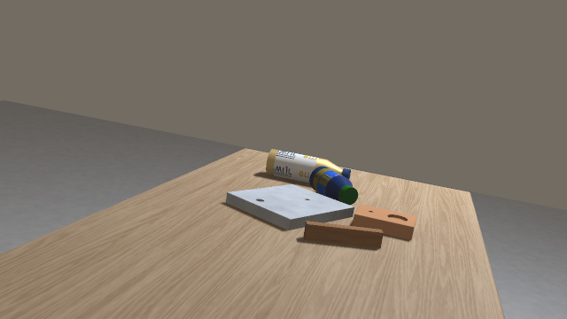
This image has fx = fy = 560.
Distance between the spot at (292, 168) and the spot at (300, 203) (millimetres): 195 millimetres
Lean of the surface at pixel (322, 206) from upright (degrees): 90 deg
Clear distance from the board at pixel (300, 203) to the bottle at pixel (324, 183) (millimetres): 10 millimetres
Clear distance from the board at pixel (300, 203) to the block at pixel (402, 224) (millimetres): 8 millimetres
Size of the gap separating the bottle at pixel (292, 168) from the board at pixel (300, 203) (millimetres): 79 millimetres
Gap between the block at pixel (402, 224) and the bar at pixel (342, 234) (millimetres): 56 millimetres
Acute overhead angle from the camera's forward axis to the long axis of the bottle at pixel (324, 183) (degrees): 25 deg
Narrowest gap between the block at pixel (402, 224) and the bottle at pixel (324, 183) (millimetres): 30 millimetres
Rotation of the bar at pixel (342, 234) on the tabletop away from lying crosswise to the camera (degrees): 5 deg
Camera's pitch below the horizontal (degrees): 11 deg
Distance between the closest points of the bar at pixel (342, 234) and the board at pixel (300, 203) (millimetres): 26 millimetres
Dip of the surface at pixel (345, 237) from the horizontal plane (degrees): 90 deg
